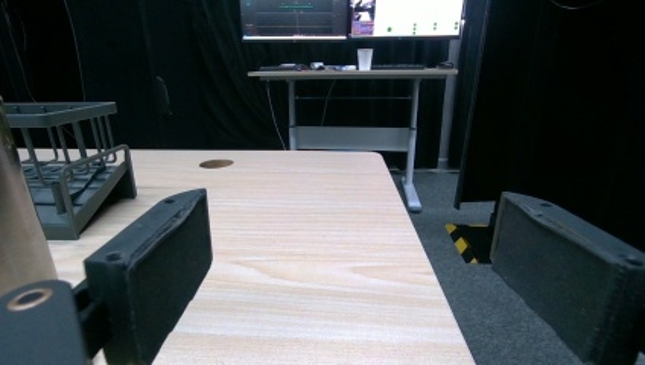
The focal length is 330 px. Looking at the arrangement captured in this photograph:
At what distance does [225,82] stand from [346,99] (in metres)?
0.838

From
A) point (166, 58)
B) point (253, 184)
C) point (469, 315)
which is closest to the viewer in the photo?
point (253, 184)

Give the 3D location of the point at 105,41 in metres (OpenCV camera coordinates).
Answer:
(-1.031, -0.668, 1.562)

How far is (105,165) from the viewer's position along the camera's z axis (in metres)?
0.337

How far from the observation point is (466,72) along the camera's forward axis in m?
2.174

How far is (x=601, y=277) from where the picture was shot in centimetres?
6.4

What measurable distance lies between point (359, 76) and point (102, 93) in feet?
4.188

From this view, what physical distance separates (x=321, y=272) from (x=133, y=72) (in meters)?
1.761

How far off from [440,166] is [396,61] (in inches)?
33.01

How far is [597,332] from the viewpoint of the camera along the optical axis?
0.214 feet

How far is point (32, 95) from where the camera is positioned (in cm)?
142.2

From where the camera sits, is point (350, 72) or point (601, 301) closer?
point (601, 301)

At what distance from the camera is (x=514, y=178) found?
1.284 meters

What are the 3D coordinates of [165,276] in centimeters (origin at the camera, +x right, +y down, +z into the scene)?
(-3.3, 2.0, 6.9)

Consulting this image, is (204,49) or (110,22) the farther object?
(204,49)

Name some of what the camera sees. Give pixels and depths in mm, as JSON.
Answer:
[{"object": "basket", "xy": [67, 169], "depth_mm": 264}]

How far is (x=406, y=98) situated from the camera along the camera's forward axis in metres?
2.160

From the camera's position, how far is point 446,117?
91.58 inches
